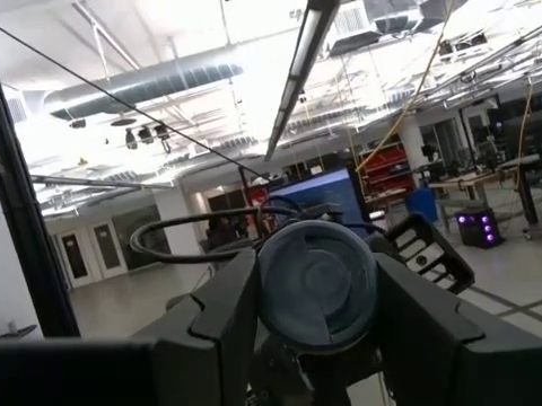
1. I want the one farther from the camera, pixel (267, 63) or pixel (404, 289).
Looks like pixel (267, 63).
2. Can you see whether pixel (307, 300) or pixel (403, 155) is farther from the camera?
Pixel (403, 155), it's more distant.
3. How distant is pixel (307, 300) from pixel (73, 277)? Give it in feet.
roughly 18.8 feet
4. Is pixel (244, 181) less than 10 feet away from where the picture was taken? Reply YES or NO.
NO
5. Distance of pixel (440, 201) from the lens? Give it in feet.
Close to 18.5 feet.
